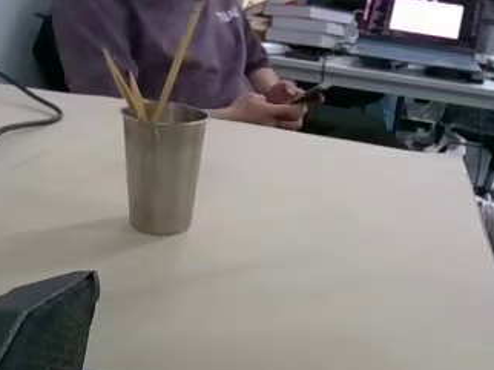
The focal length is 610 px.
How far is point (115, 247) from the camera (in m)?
0.421
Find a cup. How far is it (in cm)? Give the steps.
Pixel: (163, 152)
Edges: (127, 171), (198, 167)
Apparent size = √((198 − 127)² + (171 − 167)²) = 71 px
Actual size ≈ 5.0 cm
Depth = focal length × actual size ÷ apparent size = 610 × 5.0 ÷ 71 = 43.0 cm
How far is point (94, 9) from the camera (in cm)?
108.8
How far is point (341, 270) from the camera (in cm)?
42.5
